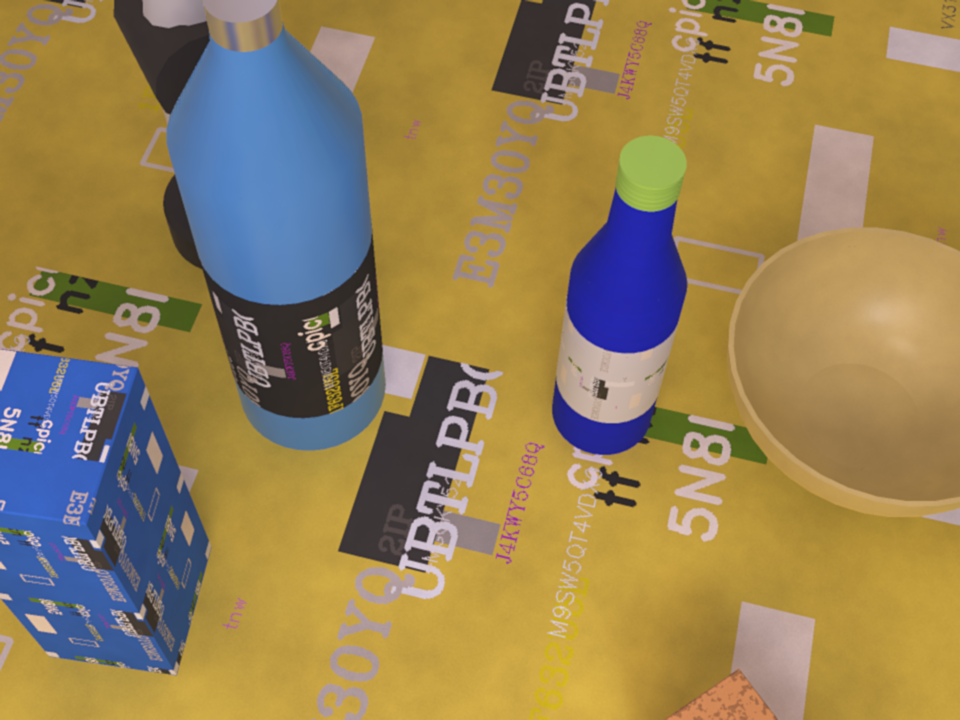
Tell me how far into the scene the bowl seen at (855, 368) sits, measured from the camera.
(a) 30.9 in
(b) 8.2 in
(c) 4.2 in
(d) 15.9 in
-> (a) 30.9 in
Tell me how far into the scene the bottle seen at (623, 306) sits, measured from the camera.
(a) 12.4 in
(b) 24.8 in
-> (b) 24.8 in
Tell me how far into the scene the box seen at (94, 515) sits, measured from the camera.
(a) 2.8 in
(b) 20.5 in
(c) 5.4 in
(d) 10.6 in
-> (b) 20.5 in
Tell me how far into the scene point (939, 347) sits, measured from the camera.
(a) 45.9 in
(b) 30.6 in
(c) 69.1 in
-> (b) 30.6 in
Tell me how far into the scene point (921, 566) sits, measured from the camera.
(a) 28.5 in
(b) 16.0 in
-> (a) 28.5 in
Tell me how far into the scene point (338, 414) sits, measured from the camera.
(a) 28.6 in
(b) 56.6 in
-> (a) 28.6 in
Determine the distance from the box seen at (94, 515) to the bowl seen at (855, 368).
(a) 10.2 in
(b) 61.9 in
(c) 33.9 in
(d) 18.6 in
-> (d) 18.6 in
